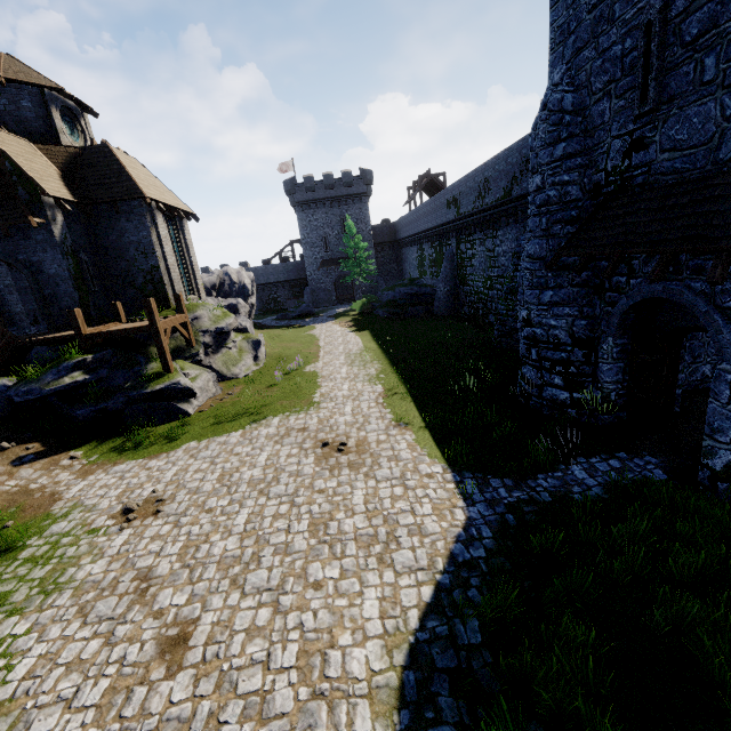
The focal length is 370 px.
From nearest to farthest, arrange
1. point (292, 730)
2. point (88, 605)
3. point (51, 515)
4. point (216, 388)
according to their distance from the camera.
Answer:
point (292, 730), point (88, 605), point (51, 515), point (216, 388)

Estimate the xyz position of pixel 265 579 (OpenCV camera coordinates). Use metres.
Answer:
(-1.85, 3.97, 6.78)

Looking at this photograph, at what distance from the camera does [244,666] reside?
17.5 ft

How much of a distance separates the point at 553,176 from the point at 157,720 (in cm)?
1456

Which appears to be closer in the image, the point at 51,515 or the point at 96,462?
the point at 51,515

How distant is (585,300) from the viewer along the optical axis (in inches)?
427

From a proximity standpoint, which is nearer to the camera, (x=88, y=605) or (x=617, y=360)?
(x=88, y=605)

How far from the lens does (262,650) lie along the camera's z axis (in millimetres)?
5520

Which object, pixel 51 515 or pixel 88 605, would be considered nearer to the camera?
pixel 88 605

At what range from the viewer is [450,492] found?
8781 mm

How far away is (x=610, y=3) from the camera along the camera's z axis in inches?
339

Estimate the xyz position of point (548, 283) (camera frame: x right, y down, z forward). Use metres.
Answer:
(5.74, -2.56, 11.45)

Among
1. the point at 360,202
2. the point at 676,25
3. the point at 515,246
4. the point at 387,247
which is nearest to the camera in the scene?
the point at 676,25

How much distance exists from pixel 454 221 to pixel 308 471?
2493 cm

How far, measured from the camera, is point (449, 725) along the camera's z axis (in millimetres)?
4582

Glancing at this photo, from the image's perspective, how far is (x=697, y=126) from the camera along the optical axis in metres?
7.10

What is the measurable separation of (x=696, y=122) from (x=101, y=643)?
561 inches

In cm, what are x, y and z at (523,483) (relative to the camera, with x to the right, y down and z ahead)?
(388, 290, 896)

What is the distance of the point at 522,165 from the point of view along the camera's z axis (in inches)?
707

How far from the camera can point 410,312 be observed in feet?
111

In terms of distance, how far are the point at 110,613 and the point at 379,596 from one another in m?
4.82

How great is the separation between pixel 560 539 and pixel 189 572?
23.6ft

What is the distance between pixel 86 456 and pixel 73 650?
8.66 m
